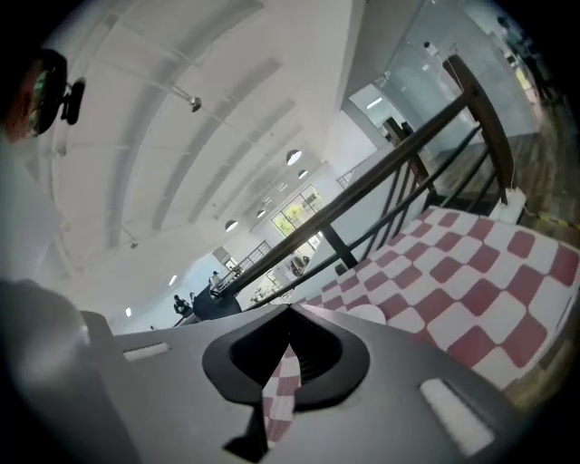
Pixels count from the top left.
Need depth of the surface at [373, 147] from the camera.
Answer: ~96.4 inches
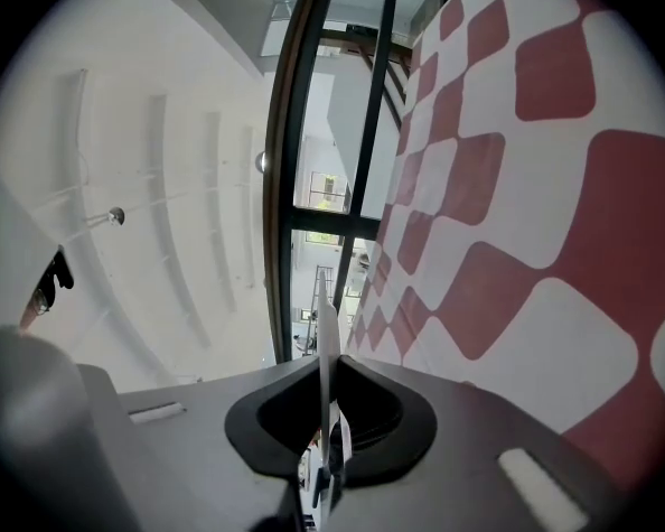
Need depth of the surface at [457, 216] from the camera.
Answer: ~5.9 inches
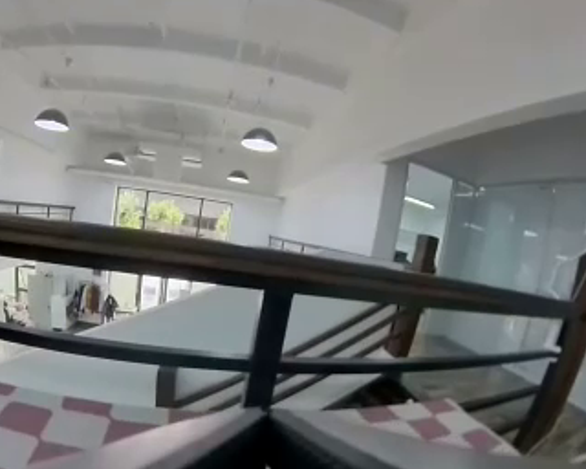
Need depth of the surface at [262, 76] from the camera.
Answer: ~155.2 inches
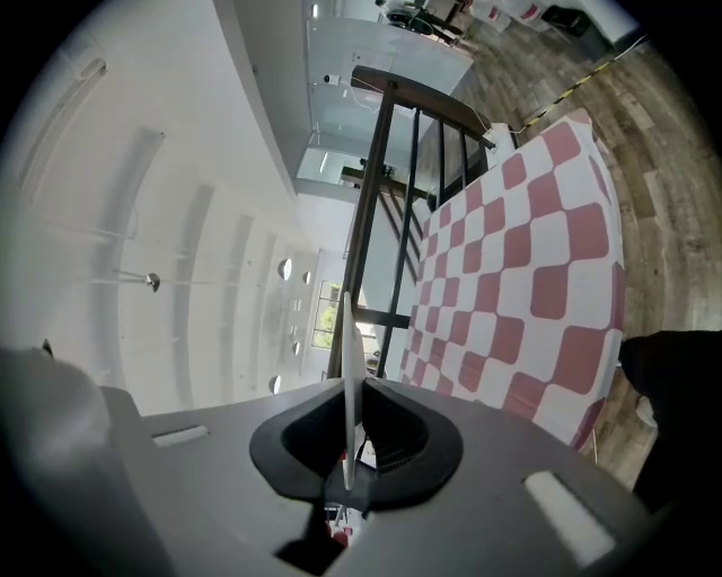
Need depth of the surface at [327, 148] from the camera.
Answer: ~125.5 inches
